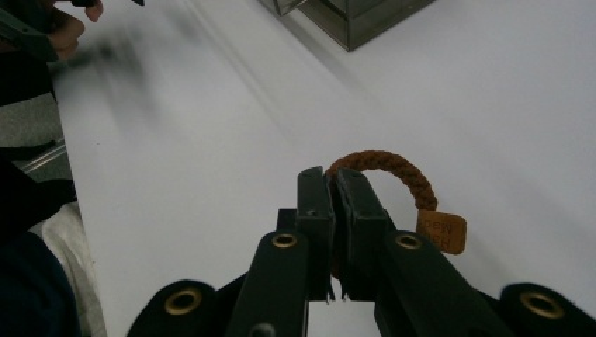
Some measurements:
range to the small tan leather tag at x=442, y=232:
8.6 centimeters.
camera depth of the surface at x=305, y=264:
6.1 centimeters.
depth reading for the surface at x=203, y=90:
30.4 centimeters.
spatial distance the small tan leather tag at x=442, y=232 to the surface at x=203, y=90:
27.3 centimeters.
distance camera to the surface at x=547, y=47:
25.0 centimeters.
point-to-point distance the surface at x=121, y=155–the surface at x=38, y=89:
119.6 centimeters.
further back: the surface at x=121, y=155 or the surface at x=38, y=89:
The surface at x=38, y=89.
